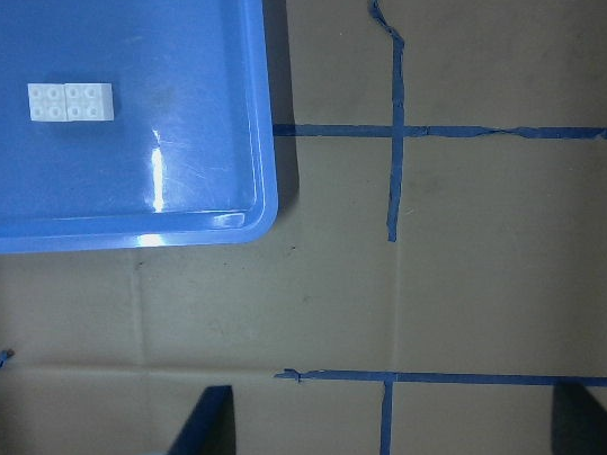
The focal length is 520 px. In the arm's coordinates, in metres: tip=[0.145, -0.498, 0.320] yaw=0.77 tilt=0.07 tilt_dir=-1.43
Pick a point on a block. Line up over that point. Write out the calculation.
Block: at (47, 99)
Spot straight below the gripper: (380, 216)
Offset right in the image ≈ -0.284 m
Offset up in the image ≈ 0.111 m
Image right, in the arm's axes = (cos(yaw), sin(yaw)) = (cos(0.77), sin(0.77)) = (0.718, 0.696)
Image up, in the arm's axes = (-sin(yaw), cos(yaw)) = (-0.696, 0.718)
Move = offset right × image right + offset up × image up = -0.284 × (0.718, 0.696) + 0.111 × (-0.696, 0.718) = (-0.281, -0.118) m
Target = tip + move = (0.145, -0.498) + (-0.281, -0.118) = (-0.136, -0.616) m
Distance to move = √((-0.281)² + (-0.118)²) = 0.305 m
Lined up before moving (within 0.02 m)? 0.305 ≥ 0.02, so no
